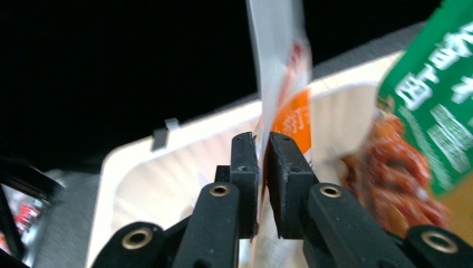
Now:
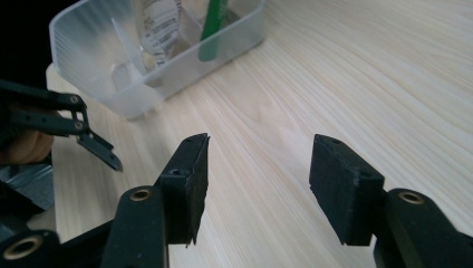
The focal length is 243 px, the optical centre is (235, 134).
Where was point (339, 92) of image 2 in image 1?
out of view
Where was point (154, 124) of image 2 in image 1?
out of view
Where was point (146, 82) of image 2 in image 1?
out of view
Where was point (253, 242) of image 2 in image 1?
out of view
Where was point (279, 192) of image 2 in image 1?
out of view
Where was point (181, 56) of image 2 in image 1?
out of view
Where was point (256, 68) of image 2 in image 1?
out of view
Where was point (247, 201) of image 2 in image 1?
out of view
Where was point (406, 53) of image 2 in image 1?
out of view
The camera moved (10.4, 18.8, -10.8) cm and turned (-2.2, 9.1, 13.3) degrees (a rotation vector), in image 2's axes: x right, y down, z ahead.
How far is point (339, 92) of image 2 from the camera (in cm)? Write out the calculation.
Match in image 1: out of view, so can't triangulate
Depth ≈ 24.8 cm
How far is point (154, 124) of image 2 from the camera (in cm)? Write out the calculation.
Match in image 1: out of view, so can't triangulate
Depth ≈ 29.2 cm
